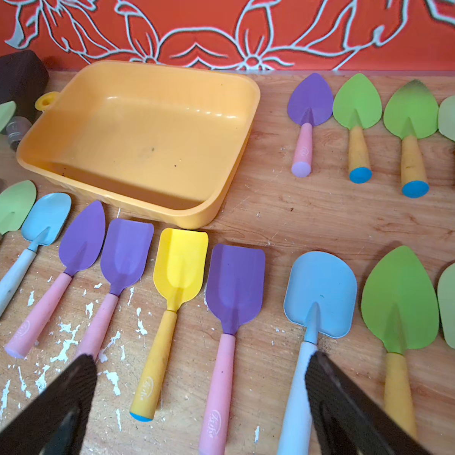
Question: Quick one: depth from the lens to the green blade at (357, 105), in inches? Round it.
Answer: Close to 16in.

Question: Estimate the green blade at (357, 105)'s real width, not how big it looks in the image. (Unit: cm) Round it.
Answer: Around 8cm across.

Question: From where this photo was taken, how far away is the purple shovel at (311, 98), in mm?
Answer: I'd estimate 437mm.

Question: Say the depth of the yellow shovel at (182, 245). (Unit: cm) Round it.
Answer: 35cm from the camera.

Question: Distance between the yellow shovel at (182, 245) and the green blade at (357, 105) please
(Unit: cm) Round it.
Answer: About 36cm.

